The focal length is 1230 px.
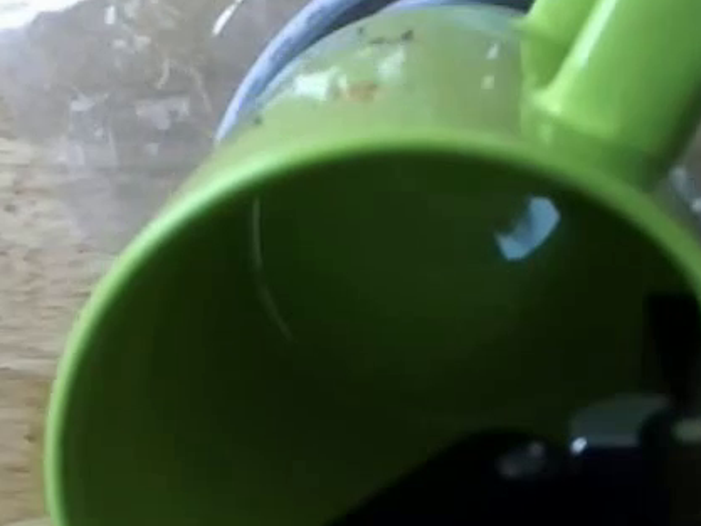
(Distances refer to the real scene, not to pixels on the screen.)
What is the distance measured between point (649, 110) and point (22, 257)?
6.77 inches

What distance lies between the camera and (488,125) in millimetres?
146

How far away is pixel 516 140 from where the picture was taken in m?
0.143

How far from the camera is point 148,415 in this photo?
0.180 m

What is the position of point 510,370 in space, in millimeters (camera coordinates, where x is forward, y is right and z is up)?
(238, 31, -21)

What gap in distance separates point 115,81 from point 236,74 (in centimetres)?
2.6

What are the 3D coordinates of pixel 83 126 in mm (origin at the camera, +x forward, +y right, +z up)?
(270, -55, 29)

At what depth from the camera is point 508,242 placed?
0.235 m

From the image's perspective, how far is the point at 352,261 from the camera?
0.780 ft

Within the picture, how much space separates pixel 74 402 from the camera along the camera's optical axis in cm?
14.9

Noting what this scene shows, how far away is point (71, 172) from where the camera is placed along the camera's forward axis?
27.2 cm

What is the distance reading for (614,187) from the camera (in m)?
0.139

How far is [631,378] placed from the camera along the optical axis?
21.8 centimetres

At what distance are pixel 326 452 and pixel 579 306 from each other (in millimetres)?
55

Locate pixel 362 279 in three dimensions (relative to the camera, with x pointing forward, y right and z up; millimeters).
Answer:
(239, 3, -3)
